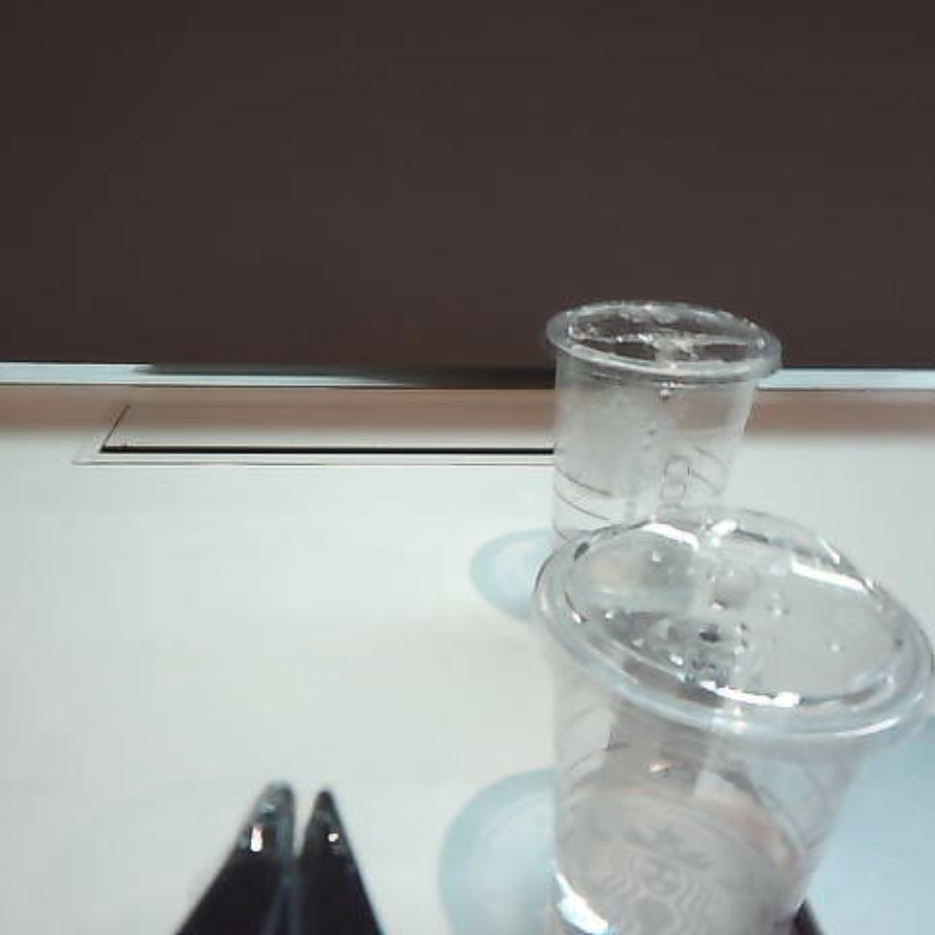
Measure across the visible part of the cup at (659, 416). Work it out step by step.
Actual size ≈ 7.8 cm
Opposite edges: (555, 421), (748, 413)
Size in pixels = sqrt((748 - 555)^2 + (421 - 413)^2) = 193 px
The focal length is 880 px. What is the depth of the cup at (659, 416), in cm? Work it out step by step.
Depth = focal length * actual size / size in pixels = 880 * 7.8 / 193 = 35.6 cm
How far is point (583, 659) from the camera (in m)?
0.21
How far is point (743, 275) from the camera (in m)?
0.69
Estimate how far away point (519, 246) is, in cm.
66.8
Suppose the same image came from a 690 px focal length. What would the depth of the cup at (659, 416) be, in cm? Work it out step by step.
Depth = focal length * actual size / size in pixels = 690 * 7.8 / 193 = 27.9 cm
